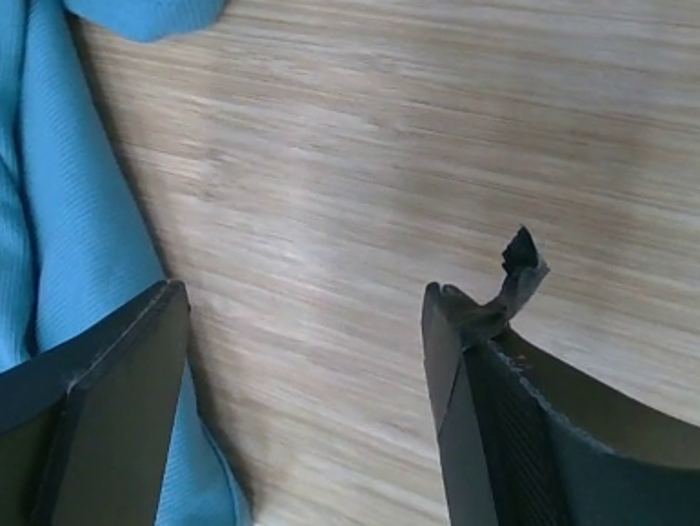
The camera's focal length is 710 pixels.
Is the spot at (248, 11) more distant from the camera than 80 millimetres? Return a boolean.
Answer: True
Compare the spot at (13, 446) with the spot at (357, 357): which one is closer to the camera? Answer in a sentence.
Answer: Comparing the spot at (13, 446) and the spot at (357, 357), the smaller distance from the camera belongs to the spot at (13, 446).
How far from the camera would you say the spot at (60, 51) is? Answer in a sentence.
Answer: The camera's distance to the spot at (60, 51) comes out to 202 millimetres.
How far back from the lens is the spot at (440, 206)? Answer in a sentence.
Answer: From where the picture was taken, the spot at (440, 206) is about 180 millimetres away.
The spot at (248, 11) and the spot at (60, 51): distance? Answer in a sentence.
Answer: Between the spot at (248, 11) and the spot at (60, 51), the distance is 60 millimetres.
